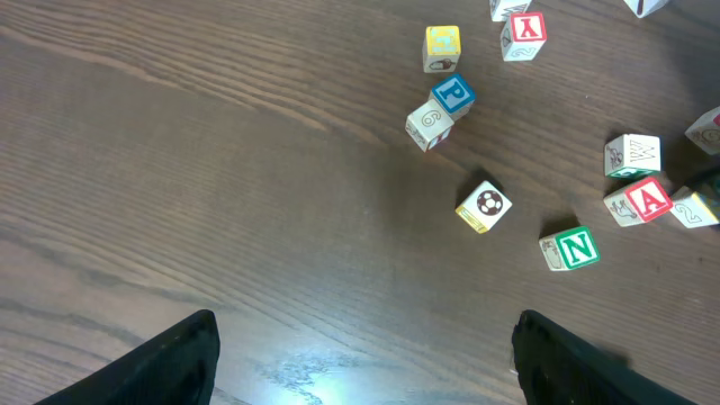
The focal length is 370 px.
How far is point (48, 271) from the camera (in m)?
0.337
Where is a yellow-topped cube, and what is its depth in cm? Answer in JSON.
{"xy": [441, 46], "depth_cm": 33.4}
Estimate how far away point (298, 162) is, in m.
0.348
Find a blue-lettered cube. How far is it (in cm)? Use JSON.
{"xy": [453, 95], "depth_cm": 32.3}
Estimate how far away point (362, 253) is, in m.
0.328
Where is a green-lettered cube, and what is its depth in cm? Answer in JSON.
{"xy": [568, 248], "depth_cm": 29.3}
